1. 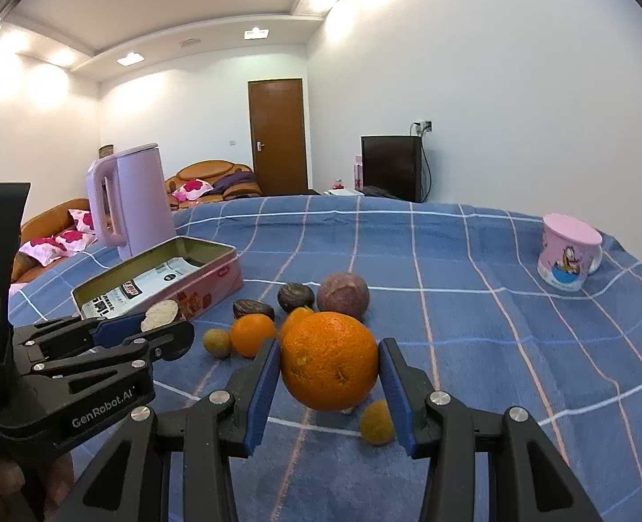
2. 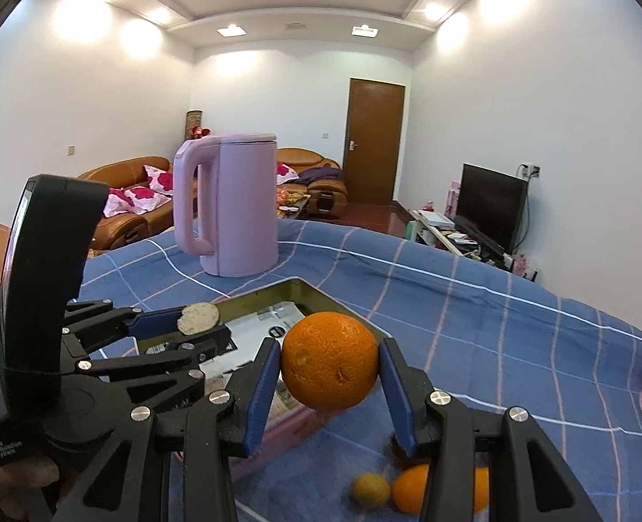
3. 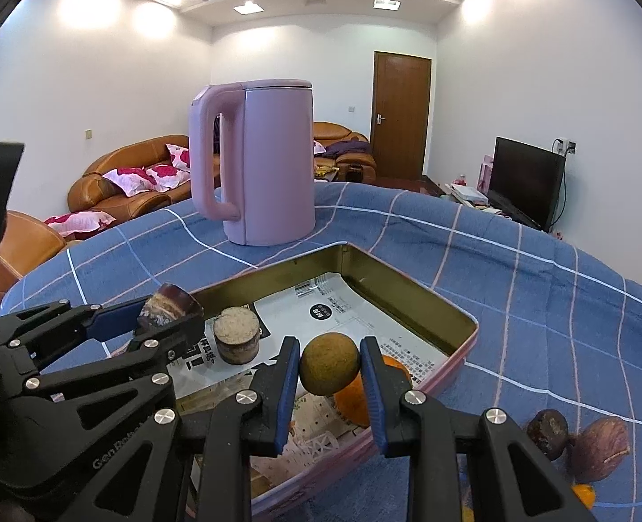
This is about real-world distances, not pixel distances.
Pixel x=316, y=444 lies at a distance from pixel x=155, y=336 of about 0.1m.
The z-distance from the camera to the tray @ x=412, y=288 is 0.2m.
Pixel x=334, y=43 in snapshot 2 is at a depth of 3.3m.
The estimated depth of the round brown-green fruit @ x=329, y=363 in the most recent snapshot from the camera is 0.1m.
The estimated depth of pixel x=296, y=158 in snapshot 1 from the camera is 4.3m.
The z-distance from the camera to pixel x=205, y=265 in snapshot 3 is 0.3m.
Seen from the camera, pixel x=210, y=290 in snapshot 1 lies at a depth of 0.3m.
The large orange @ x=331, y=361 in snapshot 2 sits 0.1m from the camera.
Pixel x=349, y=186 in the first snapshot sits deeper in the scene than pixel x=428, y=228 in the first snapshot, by 2.6m.
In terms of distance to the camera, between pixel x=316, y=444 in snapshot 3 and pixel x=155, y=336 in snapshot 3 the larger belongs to pixel x=316, y=444 in snapshot 3.
